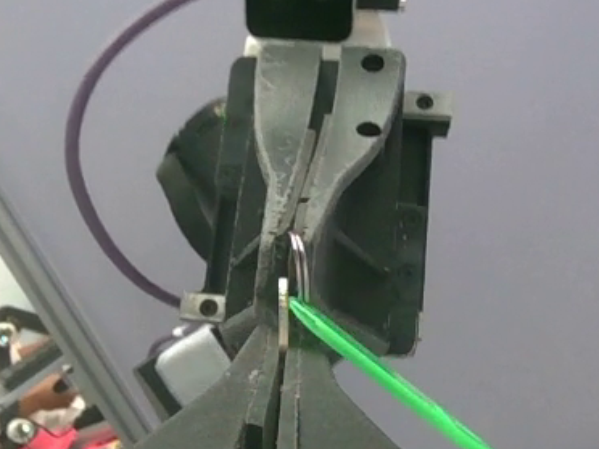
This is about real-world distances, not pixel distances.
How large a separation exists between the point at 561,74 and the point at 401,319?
59.3cm

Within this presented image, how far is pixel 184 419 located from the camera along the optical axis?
9.3 cm

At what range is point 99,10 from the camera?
0.710m

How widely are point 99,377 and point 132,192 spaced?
0.719 ft

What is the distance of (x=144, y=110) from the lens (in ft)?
2.396

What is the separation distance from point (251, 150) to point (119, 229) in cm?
56.3

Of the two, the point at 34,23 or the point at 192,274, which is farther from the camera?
the point at 192,274

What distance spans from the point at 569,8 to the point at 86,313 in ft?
2.017

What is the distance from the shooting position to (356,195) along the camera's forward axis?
22.5cm

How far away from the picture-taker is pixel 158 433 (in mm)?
88

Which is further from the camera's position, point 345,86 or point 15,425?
point 15,425

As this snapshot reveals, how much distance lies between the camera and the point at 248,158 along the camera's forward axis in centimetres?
23.8

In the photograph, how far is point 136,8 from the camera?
708 mm

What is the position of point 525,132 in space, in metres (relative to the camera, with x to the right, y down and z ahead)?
(0.242, -0.098, 0.746)

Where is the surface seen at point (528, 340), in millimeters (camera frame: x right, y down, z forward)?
(273, 138, 820)

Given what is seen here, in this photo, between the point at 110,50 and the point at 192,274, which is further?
the point at 192,274

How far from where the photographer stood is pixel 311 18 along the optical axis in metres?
0.262
